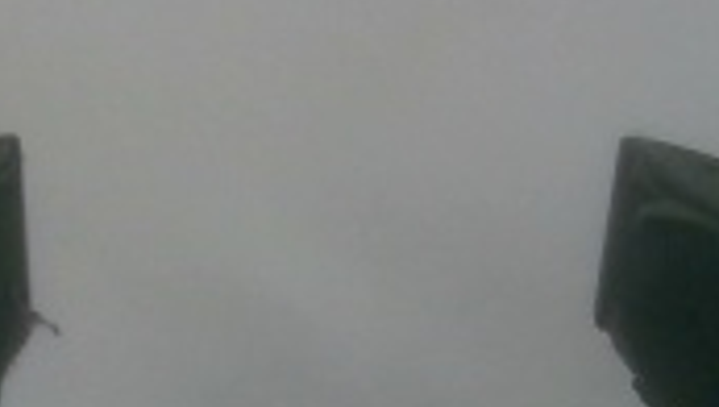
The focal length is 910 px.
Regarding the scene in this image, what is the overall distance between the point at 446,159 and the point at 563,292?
3.9 centimetres

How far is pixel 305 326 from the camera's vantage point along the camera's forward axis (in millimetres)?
172

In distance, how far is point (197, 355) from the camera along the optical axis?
16.7 cm

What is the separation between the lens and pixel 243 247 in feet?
0.605

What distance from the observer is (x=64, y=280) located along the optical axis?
6.99 inches

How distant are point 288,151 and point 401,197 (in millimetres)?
28

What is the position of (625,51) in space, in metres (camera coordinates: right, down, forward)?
(0.063, -0.037, 0.224)

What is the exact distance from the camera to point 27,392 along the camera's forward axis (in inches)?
6.34

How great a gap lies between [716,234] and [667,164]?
1.1 cm

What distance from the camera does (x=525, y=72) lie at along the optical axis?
0.721 feet

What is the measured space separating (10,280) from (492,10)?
0.172 meters

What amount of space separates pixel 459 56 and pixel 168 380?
0.354 feet

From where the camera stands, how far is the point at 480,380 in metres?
0.166

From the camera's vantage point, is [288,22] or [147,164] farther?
[288,22]

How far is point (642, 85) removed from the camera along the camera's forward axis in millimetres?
217

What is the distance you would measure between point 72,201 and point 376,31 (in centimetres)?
8.8

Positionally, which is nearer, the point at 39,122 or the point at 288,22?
the point at 39,122

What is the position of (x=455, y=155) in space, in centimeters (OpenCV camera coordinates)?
(2.0, -1.1, 20.1)

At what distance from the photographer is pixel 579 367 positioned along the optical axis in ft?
0.550

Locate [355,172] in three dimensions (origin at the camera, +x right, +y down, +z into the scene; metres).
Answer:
(-0.002, -0.007, 0.198)
